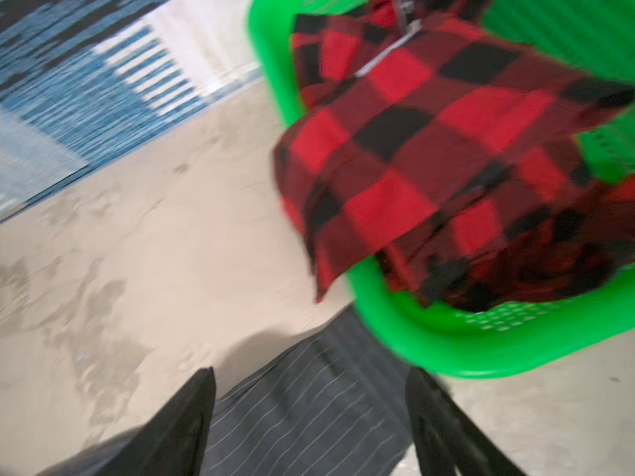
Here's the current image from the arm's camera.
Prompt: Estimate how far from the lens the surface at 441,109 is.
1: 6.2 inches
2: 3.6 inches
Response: 1

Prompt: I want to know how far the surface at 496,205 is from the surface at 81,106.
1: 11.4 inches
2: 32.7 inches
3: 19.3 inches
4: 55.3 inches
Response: 3

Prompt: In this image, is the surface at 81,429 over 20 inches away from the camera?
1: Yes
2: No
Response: 2

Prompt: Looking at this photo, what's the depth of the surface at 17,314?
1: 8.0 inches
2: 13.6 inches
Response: 2

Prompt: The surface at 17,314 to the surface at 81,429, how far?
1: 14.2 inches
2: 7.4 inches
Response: 2

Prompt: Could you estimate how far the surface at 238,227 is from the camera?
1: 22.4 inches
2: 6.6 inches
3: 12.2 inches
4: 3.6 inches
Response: 3

